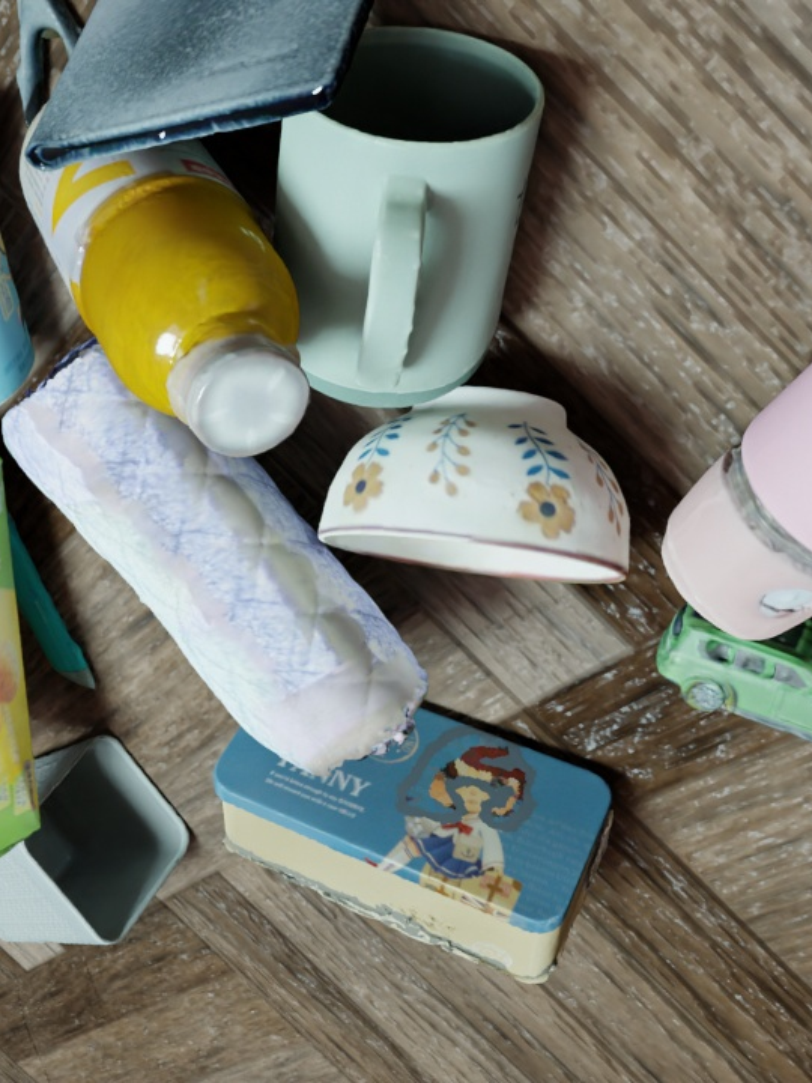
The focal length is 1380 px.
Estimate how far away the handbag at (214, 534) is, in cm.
57.0
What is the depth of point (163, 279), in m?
0.437
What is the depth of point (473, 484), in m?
0.484
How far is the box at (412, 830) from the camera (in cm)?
63.9
